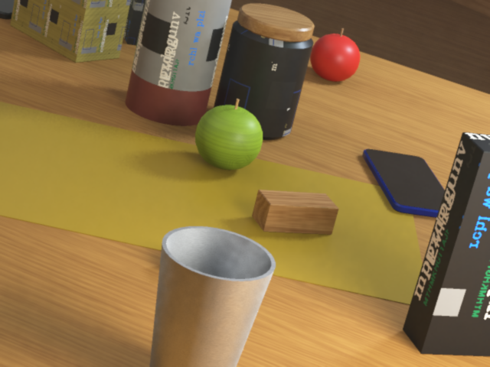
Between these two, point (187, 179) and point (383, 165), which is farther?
point (383, 165)

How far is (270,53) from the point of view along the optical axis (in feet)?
4.876

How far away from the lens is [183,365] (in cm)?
99.0

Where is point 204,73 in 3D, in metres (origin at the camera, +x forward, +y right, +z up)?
(1.502, -0.043, 0.116)

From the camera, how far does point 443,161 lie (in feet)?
5.242

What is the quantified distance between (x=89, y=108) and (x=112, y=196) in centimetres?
21.9

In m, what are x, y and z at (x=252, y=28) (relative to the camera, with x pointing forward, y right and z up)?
(1.488, 0.008, 0.162)

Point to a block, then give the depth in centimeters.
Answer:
(295, 212), 131.3 centimeters

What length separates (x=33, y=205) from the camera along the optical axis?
125.2 cm

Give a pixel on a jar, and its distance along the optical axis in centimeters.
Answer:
[266,66], 149.1 centimeters

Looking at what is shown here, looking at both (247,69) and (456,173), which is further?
(247,69)

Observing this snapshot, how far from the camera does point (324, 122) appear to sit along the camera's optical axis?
162.8 cm

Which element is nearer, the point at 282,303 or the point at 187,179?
the point at 282,303

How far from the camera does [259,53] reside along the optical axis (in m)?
1.488

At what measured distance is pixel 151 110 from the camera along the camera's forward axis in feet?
4.943

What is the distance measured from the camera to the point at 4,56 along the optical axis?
1.592m

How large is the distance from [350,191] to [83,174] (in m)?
0.282

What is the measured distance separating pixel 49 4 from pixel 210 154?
1.160 ft

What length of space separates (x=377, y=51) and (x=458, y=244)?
11.203 ft
